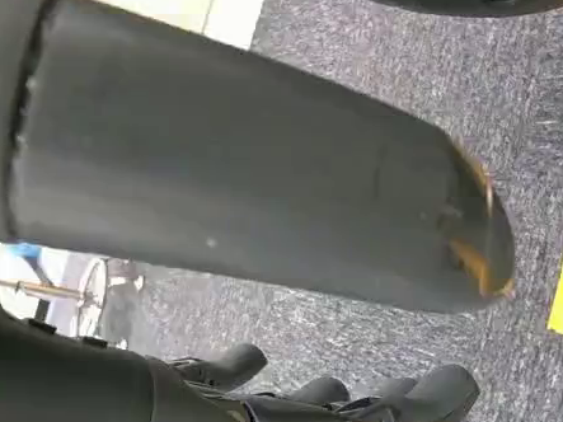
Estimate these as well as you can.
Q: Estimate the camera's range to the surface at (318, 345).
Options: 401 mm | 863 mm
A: 863 mm
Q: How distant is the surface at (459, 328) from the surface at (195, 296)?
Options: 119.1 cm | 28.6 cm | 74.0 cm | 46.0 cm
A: 74.0 cm
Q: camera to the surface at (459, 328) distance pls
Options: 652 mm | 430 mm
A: 652 mm
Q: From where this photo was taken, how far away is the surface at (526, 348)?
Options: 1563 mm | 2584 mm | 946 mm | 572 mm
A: 572 mm
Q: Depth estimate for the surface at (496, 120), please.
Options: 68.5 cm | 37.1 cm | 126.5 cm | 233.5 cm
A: 68.5 cm
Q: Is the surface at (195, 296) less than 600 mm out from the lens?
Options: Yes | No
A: No
